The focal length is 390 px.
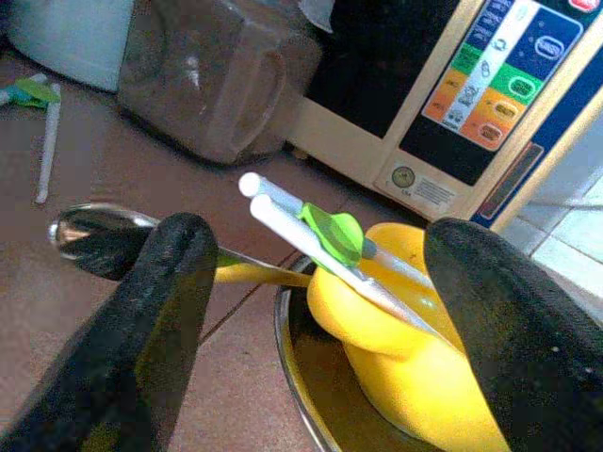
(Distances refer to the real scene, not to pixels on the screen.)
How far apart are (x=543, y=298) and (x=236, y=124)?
0.223m

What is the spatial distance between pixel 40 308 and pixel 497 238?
150mm

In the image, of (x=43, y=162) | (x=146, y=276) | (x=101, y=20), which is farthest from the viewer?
(x=101, y=20)

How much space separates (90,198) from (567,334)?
0.679 ft

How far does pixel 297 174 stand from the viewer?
0.331m

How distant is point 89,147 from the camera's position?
0.771 feet

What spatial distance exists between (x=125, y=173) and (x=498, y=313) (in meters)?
0.218

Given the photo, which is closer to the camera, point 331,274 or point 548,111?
point 331,274

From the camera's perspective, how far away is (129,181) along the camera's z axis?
0.738 feet

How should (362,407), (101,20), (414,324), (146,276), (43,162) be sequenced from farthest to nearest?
1. (101,20)
2. (43,162)
3. (362,407)
4. (414,324)
5. (146,276)

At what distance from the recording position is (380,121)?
31.0 centimetres

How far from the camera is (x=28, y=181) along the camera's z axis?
0.188 metres

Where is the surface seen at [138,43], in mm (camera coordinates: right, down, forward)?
(-108, -118, 248)

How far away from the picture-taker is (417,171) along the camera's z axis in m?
0.316

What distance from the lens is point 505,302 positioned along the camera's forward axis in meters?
0.072

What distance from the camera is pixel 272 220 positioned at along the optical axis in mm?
116

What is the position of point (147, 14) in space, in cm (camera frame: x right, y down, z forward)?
(-9.8, -13.1, 23.8)

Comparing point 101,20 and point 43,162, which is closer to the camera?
point 43,162

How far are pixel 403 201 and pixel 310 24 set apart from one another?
0.520ft

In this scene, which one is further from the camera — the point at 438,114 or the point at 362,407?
the point at 438,114

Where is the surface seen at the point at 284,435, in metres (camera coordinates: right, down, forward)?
(-0.007, 0.075, 0.136)

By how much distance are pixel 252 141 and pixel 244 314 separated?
142 millimetres

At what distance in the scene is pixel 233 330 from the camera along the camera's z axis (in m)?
0.166
